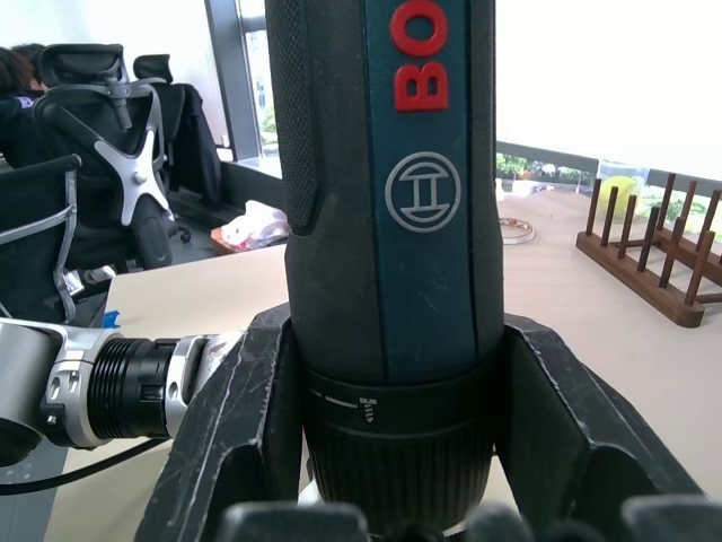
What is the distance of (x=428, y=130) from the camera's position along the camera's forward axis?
0.06 m

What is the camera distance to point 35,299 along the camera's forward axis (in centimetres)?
108.7

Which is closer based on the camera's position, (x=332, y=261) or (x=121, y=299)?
(x=332, y=261)

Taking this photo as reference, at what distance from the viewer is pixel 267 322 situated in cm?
8.1

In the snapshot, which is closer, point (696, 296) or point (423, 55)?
point (423, 55)

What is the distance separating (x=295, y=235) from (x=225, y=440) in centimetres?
3.2

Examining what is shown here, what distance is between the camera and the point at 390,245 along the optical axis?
65 millimetres

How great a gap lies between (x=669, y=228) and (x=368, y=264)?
25.81 inches

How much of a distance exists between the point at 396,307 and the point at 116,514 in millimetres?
298

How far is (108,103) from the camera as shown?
1321 millimetres

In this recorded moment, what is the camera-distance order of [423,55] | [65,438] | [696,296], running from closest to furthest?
[423,55] → [65,438] → [696,296]

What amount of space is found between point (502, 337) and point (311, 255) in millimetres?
37

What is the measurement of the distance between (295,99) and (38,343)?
0.26 m

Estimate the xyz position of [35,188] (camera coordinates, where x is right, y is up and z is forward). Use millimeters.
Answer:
(-728, 164, 925)

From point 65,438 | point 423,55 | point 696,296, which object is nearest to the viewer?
point 423,55

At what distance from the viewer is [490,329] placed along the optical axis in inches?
2.91

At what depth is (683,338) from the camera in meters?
0.40

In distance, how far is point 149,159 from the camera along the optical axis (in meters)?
1.47

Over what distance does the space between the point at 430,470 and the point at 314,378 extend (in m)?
0.03

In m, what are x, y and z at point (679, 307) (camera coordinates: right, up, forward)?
(0.300, -0.043, 0.420)

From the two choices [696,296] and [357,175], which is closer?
[357,175]

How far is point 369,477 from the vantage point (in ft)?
0.25

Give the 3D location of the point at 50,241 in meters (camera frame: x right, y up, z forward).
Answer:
(-0.766, 0.054, 1.020)
